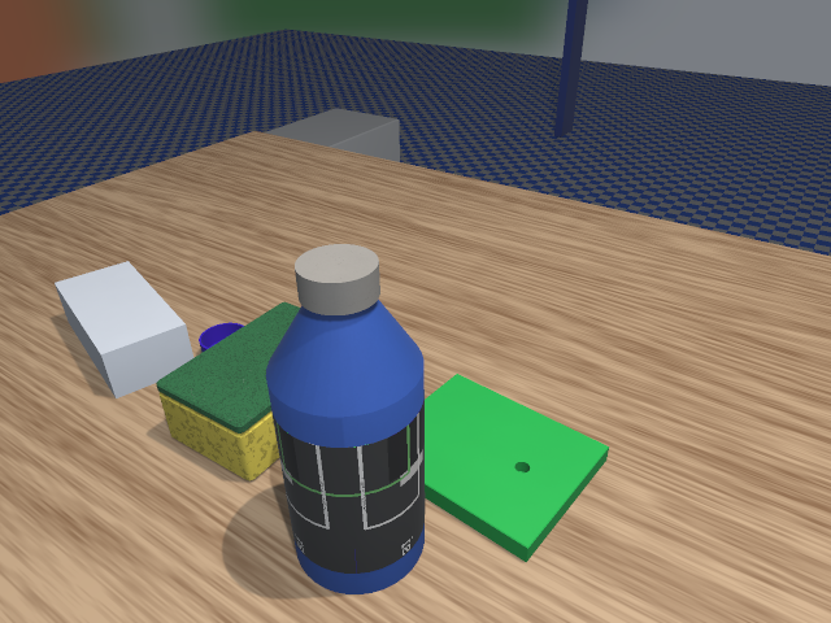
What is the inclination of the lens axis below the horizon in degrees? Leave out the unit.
32
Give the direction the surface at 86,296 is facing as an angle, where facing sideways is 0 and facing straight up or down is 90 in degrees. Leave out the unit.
90
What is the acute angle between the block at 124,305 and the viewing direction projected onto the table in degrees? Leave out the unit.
38
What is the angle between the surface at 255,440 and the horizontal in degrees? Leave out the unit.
90
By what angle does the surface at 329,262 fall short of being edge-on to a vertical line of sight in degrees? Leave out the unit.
90
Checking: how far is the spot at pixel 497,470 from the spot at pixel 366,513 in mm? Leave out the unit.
97
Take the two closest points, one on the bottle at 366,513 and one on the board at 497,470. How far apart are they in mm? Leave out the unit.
7
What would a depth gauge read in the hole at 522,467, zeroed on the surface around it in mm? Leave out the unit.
7
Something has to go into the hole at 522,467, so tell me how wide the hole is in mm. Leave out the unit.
8
